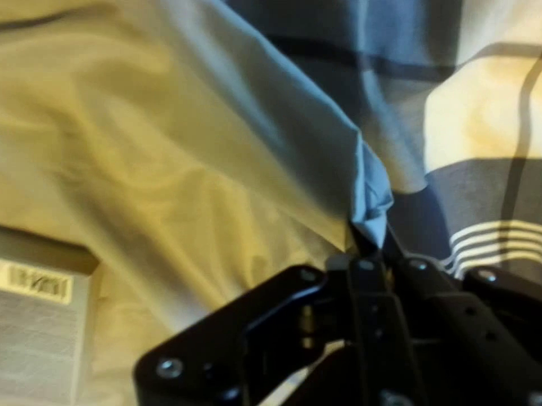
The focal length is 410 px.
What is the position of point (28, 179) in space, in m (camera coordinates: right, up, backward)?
(-0.160, 0.016, -0.281)

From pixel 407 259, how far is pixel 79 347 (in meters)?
0.307

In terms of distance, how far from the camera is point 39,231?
320 millimetres

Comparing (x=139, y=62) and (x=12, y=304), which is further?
(x=12, y=304)

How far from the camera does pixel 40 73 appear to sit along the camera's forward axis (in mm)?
254

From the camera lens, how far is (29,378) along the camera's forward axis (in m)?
0.359

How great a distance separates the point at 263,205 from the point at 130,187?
93 millimetres

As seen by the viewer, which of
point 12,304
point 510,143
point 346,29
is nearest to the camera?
point 346,29

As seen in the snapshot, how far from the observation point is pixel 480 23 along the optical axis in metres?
0.241

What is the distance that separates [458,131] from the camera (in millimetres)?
279

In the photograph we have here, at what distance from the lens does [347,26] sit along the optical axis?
0.240m

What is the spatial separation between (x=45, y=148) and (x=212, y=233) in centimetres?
12.1

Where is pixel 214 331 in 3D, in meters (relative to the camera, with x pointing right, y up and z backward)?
(-0.013, -0.030, -0.097)

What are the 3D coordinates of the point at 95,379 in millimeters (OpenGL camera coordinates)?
(-161, -163, -389)

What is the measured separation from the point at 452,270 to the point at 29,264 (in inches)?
12.39

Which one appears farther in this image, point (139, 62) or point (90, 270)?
point (90, 270)

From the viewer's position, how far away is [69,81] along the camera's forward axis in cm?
25.6

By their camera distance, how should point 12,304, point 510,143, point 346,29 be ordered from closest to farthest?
point 346,29
point 510,143
point 12,304

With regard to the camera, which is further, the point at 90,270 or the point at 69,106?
the point at 90,270

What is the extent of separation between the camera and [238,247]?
0.958 feet

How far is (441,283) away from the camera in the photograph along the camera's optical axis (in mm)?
116

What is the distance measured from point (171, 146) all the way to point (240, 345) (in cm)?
19.3

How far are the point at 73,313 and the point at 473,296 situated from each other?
0.307 m
